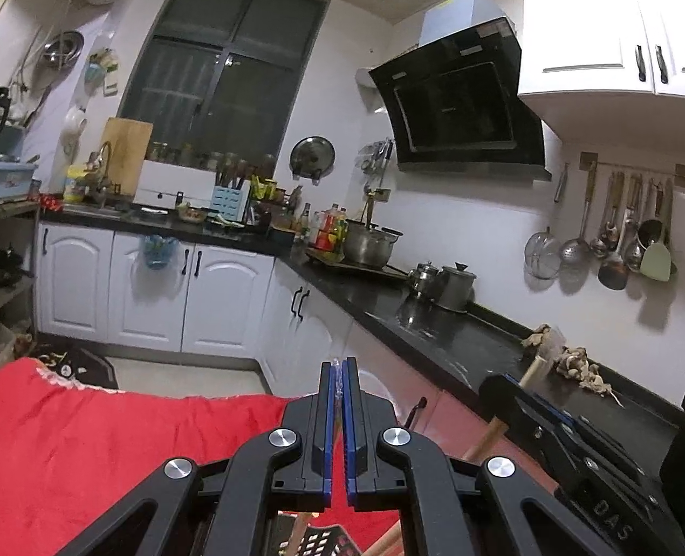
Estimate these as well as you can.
How far is the point at (514, 513) from me, looking through this camera? Roughly is fine. -> Approximately 0.05 m.
How far is the point at (491, 173) to the point at (92, 161)? Roughly is fine. -> 1.92 m
Depth of the point at (92, 161) from the viewer? Roughly is fine. -> 1.29 m from the camera.
how much behind the point at (505, 40) is the point at (143, 326)
Roughly is fine. -> Roughly 0.67 m farther from the camera.
Which sits closer to the camera, the point at (491, 173) or the point at (153, 416), in this frame? -> The point at (153, 416) sits closer.
